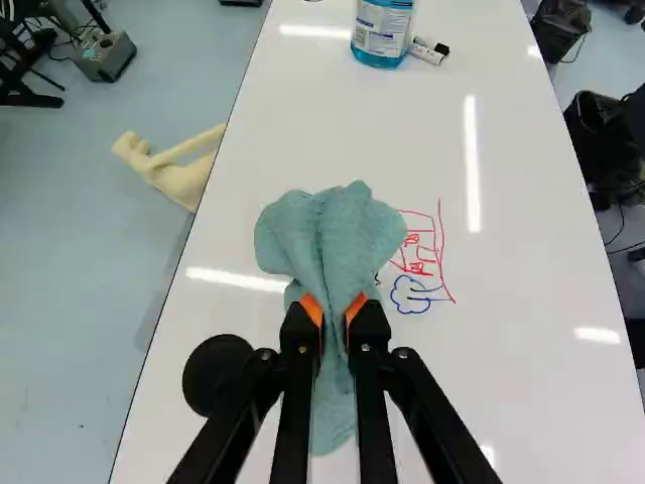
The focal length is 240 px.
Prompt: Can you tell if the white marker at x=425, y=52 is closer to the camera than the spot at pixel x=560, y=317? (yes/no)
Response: no

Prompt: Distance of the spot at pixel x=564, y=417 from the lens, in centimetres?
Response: 25.9

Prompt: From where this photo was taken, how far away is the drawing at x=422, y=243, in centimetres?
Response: 34.4

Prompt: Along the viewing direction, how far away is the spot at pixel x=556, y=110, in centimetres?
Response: 43.5

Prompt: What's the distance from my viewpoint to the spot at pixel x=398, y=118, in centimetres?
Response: 43.0

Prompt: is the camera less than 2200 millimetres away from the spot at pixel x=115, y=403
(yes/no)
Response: yes

